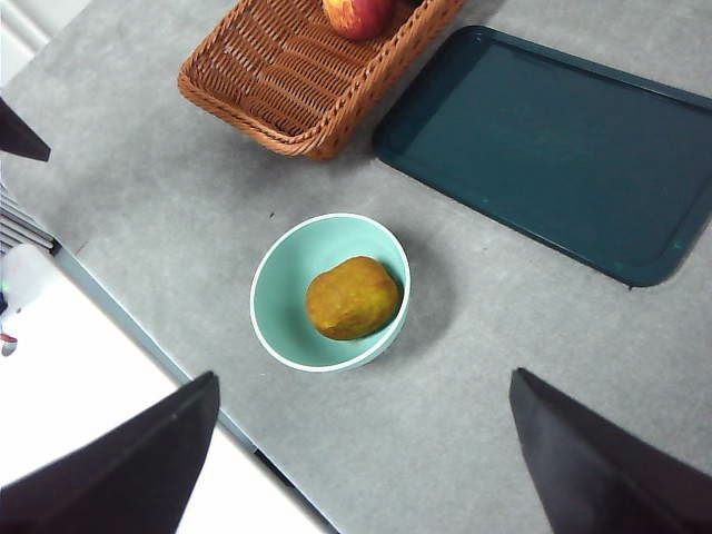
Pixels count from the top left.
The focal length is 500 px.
[request] Distance of the spot at pixel column 492, row 112 from the lens? A rough figure will do.
[reply] About 17 inches
[request] What is the depth value of the spot at pixel column 78, row 128? A rough figure will do.
[reply] About 24 inches
[request] Check whether the distance from the camera to the spot at pixel column 628, row 231 is below 20 inches. True or false?
[reply] True
[request] distance camera the spot at pixel column 251, row 367
A rough figure will do.
[reply] About 16 inches
[request] Are the camera and the spot at pixel column 476, row 122 separated by more than 30 inches? True or false?
[reply] False
[request] How far into the scene is the spot at pixel column 340, row 199, counting from the camera? A rough figure will do.
[reply] About 18 inches
[request] Looking at this photo, what's the depth of the spot at pixel column 268, row 347? A rough figure will do.
[reply] About 13 inches
[request] So how far is the spot at pixel column 492, row 112 from the spot at pixel column 628, row 231? A rough figure will do.
[reply] About 6 inches
